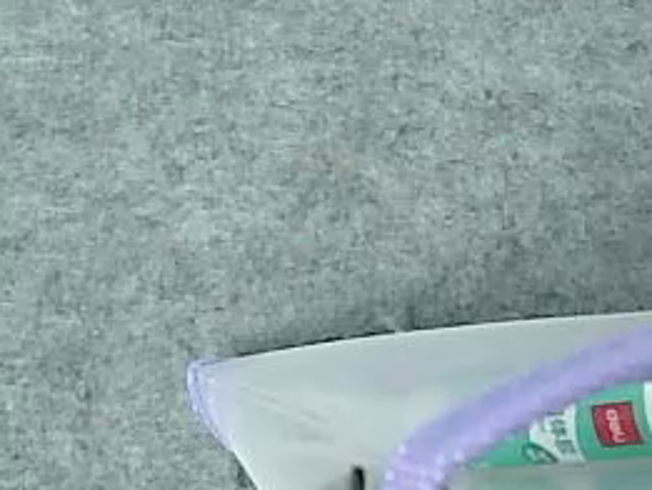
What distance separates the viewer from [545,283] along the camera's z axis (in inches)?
13.08

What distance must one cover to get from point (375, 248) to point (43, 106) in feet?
0.37

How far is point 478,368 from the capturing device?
0.32 m

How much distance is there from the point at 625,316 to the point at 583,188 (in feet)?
0.14

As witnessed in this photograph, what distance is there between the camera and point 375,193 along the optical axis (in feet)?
1.14

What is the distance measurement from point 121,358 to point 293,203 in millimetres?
68

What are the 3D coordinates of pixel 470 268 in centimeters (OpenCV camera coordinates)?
(4.3, 0.7, 33.6)

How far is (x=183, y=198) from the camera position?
0.35 metres

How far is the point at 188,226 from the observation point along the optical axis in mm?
345

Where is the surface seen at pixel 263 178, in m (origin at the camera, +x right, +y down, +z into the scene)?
(-0.019, -0.020, 0.350)

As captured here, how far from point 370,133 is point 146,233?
7.5 centimetres

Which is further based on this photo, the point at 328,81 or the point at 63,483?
the point at 328,81

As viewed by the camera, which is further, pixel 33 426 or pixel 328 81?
pixel 328 81

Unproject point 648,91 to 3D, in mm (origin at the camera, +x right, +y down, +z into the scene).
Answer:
(102, -49, 354)

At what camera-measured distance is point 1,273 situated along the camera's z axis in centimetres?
34.3

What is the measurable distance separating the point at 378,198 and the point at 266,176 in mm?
35

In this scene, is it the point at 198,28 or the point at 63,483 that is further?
the point at 198,28

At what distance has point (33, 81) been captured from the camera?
36.6cm

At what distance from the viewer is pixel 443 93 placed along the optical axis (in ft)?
1.17

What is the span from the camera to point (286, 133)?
0.35 metres

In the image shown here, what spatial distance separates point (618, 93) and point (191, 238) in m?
0.14
